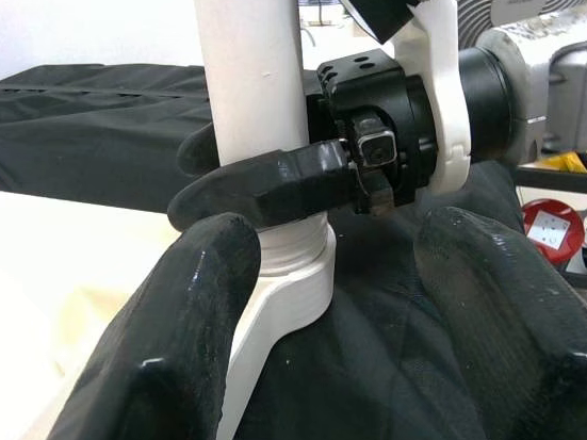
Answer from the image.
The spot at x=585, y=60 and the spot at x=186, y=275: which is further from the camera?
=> The spot at x=585, y=60 is more distant.
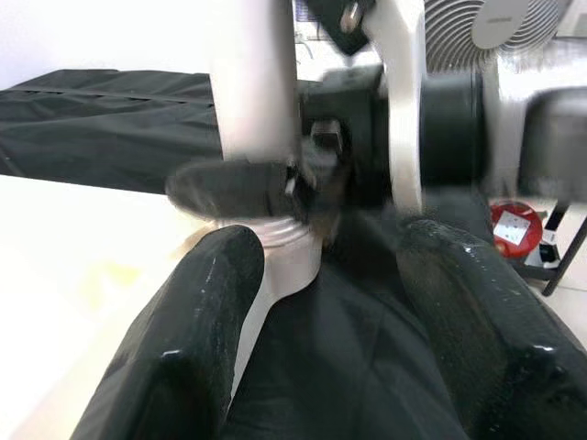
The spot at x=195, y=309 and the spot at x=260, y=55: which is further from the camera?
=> The spot at x=260, y=55 is more distant.
